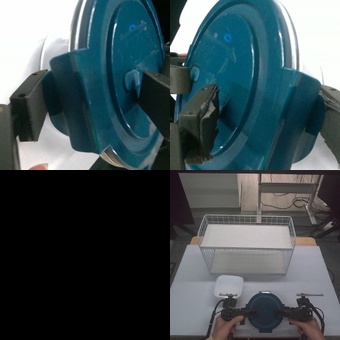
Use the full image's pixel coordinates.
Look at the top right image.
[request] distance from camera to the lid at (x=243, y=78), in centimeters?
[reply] 8.9
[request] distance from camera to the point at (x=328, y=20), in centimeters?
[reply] 16.9
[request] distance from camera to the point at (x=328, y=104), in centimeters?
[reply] 7.7
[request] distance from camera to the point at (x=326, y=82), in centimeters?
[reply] 14.9
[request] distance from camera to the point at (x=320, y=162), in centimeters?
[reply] 13.2
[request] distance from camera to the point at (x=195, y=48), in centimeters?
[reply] 17.2
